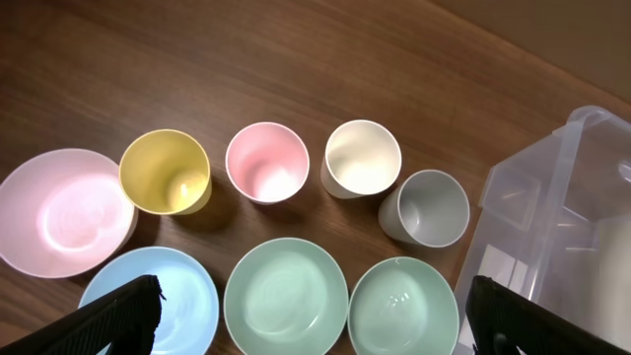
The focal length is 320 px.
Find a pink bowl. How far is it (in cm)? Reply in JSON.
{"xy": [66, 208], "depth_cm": 33.4}
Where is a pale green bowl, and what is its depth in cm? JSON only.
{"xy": [286, 300], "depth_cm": 34.7}
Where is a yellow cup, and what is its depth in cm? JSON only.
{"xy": [165, 166], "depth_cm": 33.7}
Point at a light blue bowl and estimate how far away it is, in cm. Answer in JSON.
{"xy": [187, 328], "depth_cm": 32.5}
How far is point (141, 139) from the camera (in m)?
0.283
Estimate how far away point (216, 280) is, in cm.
34.3
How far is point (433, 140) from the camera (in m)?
0.424
